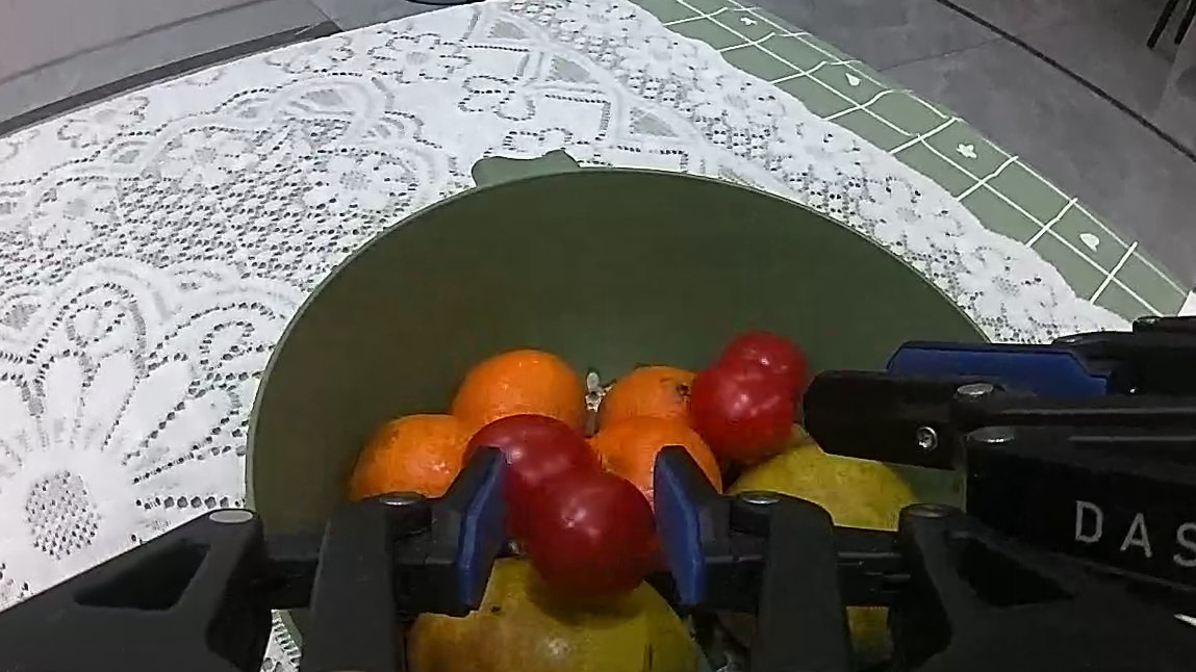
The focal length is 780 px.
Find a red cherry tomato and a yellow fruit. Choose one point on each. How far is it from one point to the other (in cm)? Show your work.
Red cherry tomato: at (588, 538), depth ~ 15.0 cm
Yellow fruit: at (519, 636), depth ~ 15.2 cm
Difference in the image plane ~ 2.8 cm
Depth difference = 15.2 - 15.0 = 0.2 cm
Straight-line distance = sqrt(difference in the image plane**2 + depth difference**2) = sqrt(2.8**2 + 0.2**2) = 2.8 cm
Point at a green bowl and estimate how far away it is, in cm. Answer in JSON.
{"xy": [612, 269], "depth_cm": 25.4}
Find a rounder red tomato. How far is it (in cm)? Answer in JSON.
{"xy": [542, 448], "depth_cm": 17.3}
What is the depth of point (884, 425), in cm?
14.4
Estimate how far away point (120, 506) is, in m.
0.22
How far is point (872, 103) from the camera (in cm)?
48.0
